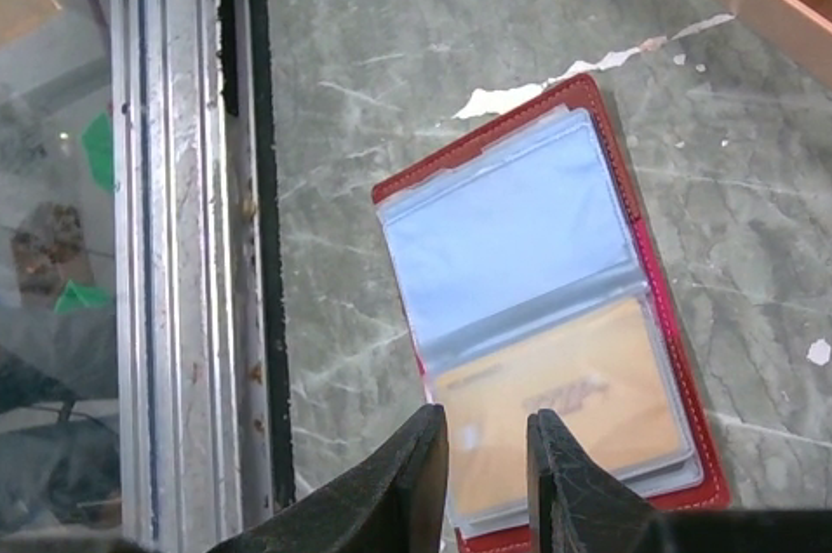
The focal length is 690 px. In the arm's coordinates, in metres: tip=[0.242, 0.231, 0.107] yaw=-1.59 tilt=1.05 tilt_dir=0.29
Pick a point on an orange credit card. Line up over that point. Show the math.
Orange credit card: pixel (590, 369)
Spot straight below the gripper: (628, 410)
Offset right in the picture ≈ -0.014 m
Offset up in the picture ≈ 0.014 m
Picture right, in the arm's axes = (cos(yaw), sin(yaw)) = (cos(-1.59), sin(-1.59)) = (-0.019, -1.000)
Picture up, in the arm's axes = (-sin(yaw), cos(yaw)) = (1.000, -0.019)
Move = offset right × picture right + offset up × picture up = -0.014 × (-0.019, -1.000) + 0.014 × (1.000, -0.019) = (0.014, 0.014) m
Goal = tip + move = (0.242, 0.231) + (0.014, 0.014) = (0.256, 0.245) m
Distance to move = √(0.014² + 0.014²) = 0.01980 m
Lined up before the move (within 0.02 m)? 0.01980 < 0.02, so yes
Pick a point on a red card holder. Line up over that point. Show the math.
Red card holder: pixel (578, 91)
Spot straight below the gripper: (628, 410)
Offset right in the picture ≈ -0.018 m
Offset up in the picture ≈ 0.115 m
Picture right, in the arm's axes = (cos(yaw), sin(yaw)) = (cos(-1.59), sin(-1.59)) = (-0.019, -1.000)
Picture up, in the arm's axes = (-sin(yaw), cos(yaw)) = (1.000, -0.019)
Move = offset right × picture right + offset up × picture up = -0.018 × (-0.019, -1.000) + 0.115 × (1.000, -0.019) = (0.115, 0.016) m
Goal = tip + move = (0.242, 0.231) + (0.115, 0.016) = (0.357, 0.247) m
Distance to move = √(0.115² + 0.016²) = 0.116 m
Lined up before the move (within 0.02 m)? 0.116 ≥ 0.02, so no
